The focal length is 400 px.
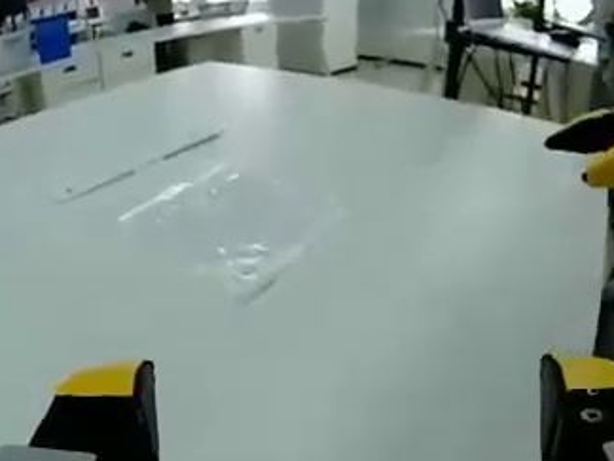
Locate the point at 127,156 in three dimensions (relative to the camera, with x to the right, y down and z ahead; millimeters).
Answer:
(-283, -108, 581)

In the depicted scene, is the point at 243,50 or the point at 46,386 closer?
the point at 46,386

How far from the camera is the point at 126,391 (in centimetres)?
8.9

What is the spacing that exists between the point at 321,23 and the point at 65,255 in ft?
14.014

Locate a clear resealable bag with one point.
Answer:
[207,211]

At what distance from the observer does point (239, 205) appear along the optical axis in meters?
0.448

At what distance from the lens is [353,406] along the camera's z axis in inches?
9.30

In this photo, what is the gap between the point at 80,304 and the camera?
1.022ft

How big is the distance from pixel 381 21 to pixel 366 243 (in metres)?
4.922

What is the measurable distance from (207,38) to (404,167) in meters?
3.224

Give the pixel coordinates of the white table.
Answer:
(8,348)

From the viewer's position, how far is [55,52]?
189.2 cm

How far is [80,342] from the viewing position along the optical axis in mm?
276

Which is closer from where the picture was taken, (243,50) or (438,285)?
(438,285)

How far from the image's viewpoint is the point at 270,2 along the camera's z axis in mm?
4361

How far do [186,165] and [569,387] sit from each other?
1.752ft

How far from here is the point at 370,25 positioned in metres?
4.584

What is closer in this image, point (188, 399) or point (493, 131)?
point (188, 399)

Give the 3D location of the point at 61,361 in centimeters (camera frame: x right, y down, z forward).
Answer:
(-19.0, 10.6, 25.8)
